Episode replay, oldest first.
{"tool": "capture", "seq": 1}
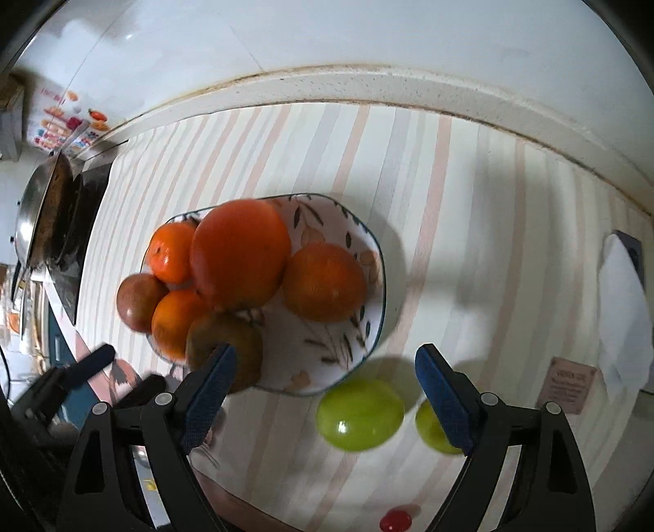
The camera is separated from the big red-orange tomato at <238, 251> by 0.150 m.
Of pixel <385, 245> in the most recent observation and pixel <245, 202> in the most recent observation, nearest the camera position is pixel <245, 202> in the most recent observation.
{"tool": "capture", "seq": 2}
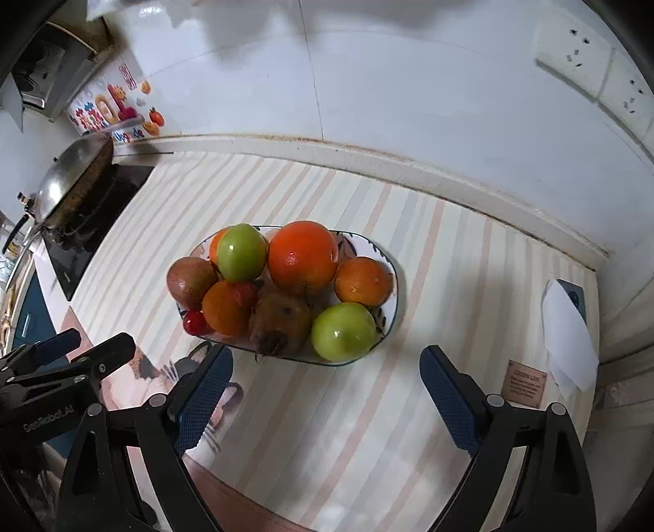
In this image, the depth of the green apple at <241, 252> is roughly 0.232 m.
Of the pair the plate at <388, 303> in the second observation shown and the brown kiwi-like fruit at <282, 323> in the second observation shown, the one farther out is the plate.
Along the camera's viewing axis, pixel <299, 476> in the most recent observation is 0.208 m out.
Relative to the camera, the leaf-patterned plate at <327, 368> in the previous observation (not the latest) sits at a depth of 0.179 m.
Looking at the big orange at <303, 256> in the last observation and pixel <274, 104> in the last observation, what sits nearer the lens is the big orange at <303, 256> in the last observation.
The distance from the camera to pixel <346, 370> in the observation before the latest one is 0.167 m.
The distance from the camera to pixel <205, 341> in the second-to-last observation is 0.146 m.
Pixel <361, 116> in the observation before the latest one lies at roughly 0.218 m from the camera.
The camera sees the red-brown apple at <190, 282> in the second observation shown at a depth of 0.247 m.
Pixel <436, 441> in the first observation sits 0.132 m from the camera.
